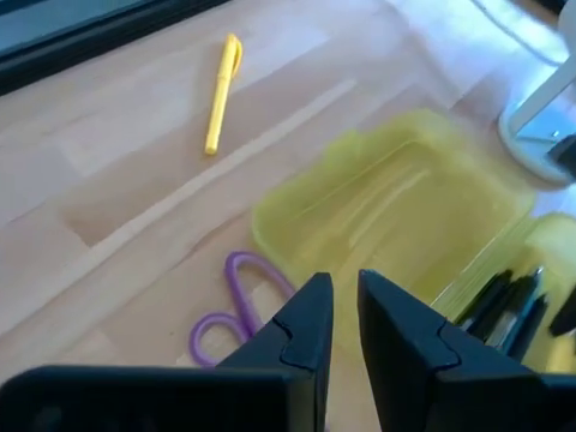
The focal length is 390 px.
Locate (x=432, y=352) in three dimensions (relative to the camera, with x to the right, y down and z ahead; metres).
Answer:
(0.023, 0.022, 0.061)

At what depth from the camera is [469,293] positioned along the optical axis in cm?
29.7

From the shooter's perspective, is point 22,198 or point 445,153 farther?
point 445,153

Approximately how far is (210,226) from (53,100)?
0.16 m

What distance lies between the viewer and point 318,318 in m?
0.07

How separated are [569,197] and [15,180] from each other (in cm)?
48.1

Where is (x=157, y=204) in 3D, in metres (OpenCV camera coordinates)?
(-0.094, -0.008, 0.283)

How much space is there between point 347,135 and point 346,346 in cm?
18.7

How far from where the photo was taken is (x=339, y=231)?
1.000 ft

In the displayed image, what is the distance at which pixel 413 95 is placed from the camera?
40.0 centimetres

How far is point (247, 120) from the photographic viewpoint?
13.29 inches

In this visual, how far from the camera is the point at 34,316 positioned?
0.762ft

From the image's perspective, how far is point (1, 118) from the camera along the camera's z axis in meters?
0.29

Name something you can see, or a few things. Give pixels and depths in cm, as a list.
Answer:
- marker (220, 94): 33.5 cm
- scissors (238, 306): 25.7 cm

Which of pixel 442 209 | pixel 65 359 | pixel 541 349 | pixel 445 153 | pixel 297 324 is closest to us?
pixel 297 324

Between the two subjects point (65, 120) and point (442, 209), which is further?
point (442, 209)

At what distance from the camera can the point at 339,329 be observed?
10.39 inches

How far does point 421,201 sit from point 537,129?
6.66 inches
